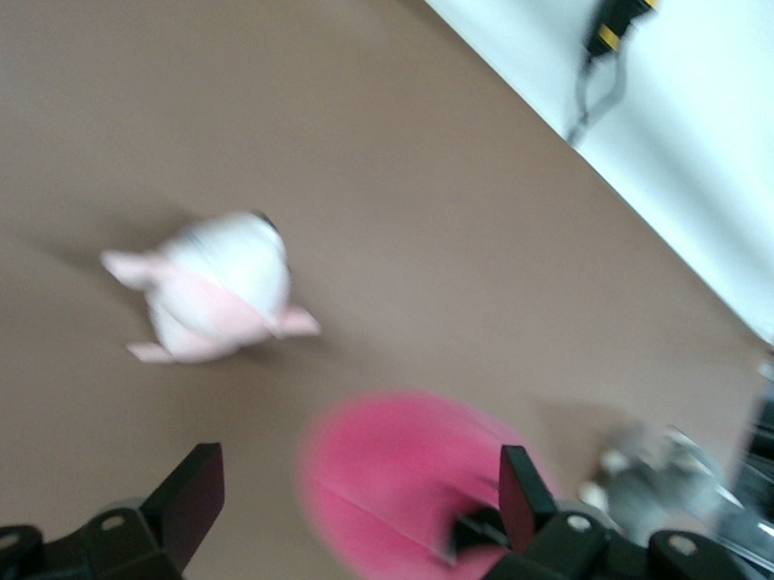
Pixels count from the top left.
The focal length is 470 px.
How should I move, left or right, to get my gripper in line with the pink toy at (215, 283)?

left

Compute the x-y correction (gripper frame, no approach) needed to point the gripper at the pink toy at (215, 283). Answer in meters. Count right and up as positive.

(-0.126, 0.054)

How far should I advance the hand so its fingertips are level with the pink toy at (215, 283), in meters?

0.203

